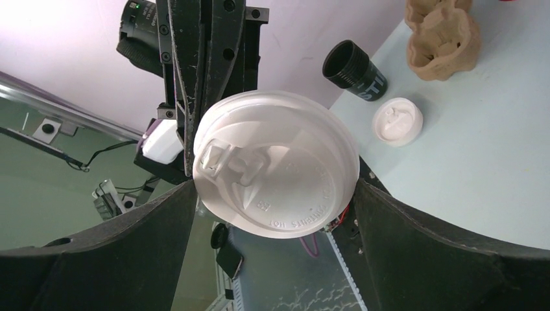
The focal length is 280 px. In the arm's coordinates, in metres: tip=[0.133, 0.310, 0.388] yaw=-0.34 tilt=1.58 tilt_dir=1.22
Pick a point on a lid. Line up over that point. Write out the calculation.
Lid: pixel (275, 166)
Spot straight below the gripper: (274, 187)
Offset right in the picture ≈ 0.018 m
Offset up in the picture ≈ -0.003 m
Picture right, in the arm's axes = (cos(yaw), sin(yaw)) = (cos(-0.34), sin(-0.34)) = (0.943, -0.333)
Picture up, in the arm's axes = (-sin(yaw), cos(yaw)) = (0.333, 0.943)
Move = offset right × picture right + offset up × picture up = 0.018 × (0.943, -0.333) + (-0.003) × (0.333, 0.943) = (0.016, -0.009) m
Target = tip + move = (0.133, 0.310) + (0.016, -0.009) = (0.149, 0.301) m
Length of the move = √(0.016² + (-0.009)²) = 0.018 m
Lined up before the move (within 0.02 m)? 0.018 < 0.02, so yes
